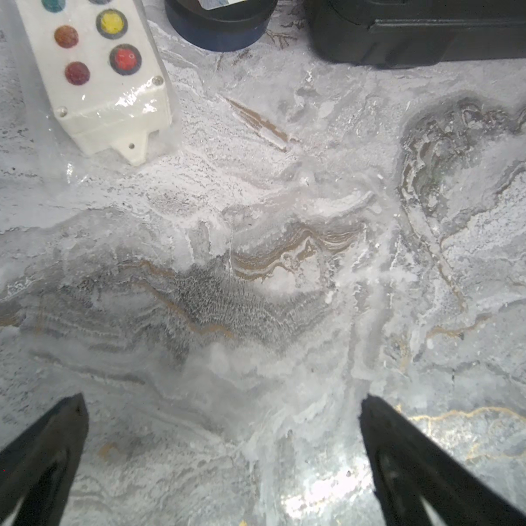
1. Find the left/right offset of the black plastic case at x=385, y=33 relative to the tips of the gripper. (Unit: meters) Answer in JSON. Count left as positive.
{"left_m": -0.098}
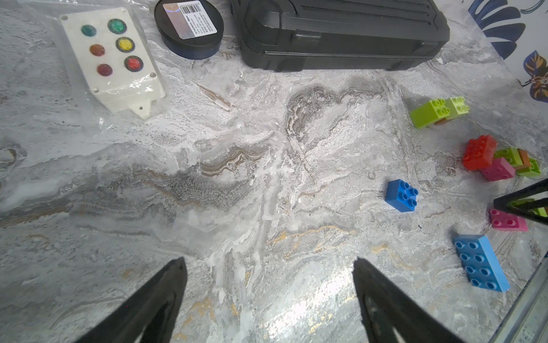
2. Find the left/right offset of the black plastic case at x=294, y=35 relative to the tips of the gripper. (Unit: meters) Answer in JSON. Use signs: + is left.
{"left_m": -0.028}
